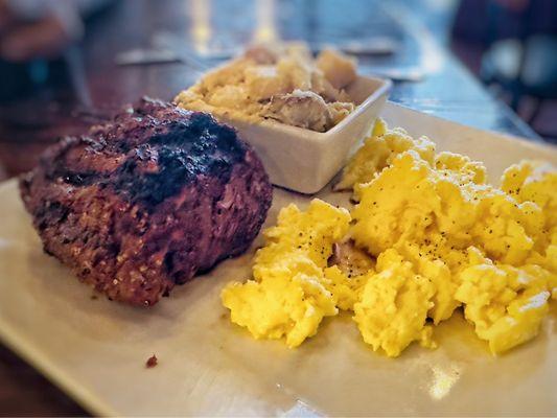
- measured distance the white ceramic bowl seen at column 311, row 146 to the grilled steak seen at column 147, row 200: 2.9 inches
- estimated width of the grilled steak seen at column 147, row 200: 3.9 inches
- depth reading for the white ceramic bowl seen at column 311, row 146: 14.3 inches
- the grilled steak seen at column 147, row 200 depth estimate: 13.5 inches
